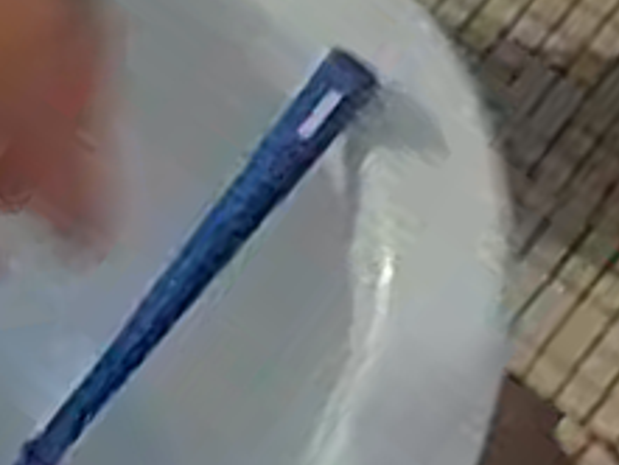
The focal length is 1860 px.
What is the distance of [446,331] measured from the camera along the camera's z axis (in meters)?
0.620

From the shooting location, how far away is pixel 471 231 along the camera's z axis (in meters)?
0.627

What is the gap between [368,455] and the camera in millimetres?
612

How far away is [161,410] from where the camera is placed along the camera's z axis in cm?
78.5

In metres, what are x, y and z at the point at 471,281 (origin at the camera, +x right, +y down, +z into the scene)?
(0.054, 0.016, 0.623)

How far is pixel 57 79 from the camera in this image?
1.514 ft

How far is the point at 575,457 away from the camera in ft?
3.351

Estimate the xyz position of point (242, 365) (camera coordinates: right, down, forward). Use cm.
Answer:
(-2.8, 5.6, 78.5)

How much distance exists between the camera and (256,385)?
781mm

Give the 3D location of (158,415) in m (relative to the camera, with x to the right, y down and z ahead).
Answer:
(-0.064, 0.078, 0.785)

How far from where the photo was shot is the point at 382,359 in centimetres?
62.2

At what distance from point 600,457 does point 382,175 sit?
428 millimetres

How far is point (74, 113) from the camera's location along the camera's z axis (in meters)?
0.465
